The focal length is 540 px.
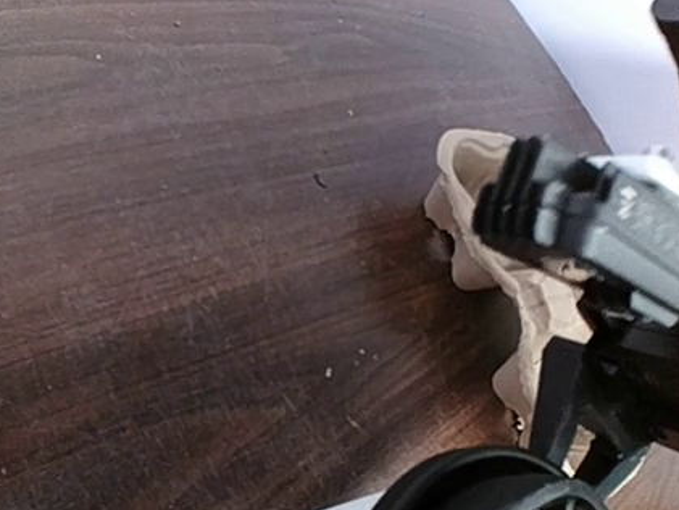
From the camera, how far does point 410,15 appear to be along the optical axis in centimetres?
42.1

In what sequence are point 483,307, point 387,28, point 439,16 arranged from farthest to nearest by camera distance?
point 439,16
point 387,28
point 483,307

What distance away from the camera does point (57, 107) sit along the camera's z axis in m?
0.221

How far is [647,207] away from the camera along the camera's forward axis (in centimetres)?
9.8

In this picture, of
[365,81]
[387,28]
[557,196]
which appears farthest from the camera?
[387,28]

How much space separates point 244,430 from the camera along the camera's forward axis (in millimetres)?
203

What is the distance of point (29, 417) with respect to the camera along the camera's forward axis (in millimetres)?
163

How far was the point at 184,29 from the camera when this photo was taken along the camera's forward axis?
0.282 metres

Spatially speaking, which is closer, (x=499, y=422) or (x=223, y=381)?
(x=223, y=381)

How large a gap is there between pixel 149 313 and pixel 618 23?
60.3cm

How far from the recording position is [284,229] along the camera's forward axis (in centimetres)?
25.6

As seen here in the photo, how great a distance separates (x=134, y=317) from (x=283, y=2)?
242mm

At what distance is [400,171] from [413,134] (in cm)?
3.9

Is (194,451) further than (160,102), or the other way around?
(160,102)

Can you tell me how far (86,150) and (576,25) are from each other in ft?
1.921

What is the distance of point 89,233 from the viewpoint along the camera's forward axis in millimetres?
205

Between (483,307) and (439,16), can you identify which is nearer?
(483,307)

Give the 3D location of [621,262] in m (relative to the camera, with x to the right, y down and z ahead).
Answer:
(0.056, 0.001, 0.097)

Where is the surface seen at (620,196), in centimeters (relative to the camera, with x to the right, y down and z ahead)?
(5.4, -1.2, 9.5)

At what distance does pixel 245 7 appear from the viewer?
1.043 ft

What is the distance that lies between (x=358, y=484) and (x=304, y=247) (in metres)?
0.112

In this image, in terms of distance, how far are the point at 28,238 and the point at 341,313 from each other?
142 millimetres

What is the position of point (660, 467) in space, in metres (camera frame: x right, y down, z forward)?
(0.245, 0.157, 0.341)
